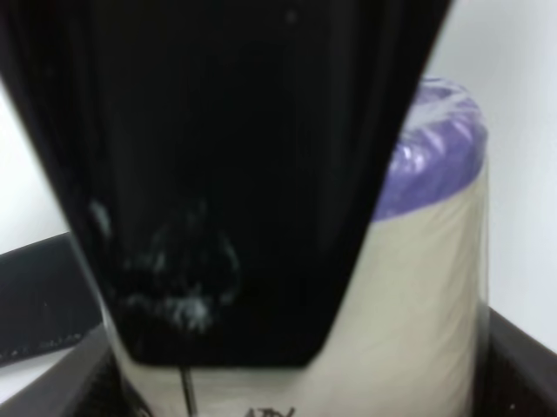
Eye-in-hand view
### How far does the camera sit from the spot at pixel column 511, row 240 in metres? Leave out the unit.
0.317

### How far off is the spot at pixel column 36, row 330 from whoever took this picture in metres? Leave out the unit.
0.330

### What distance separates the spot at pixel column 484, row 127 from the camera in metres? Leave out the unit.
0.320

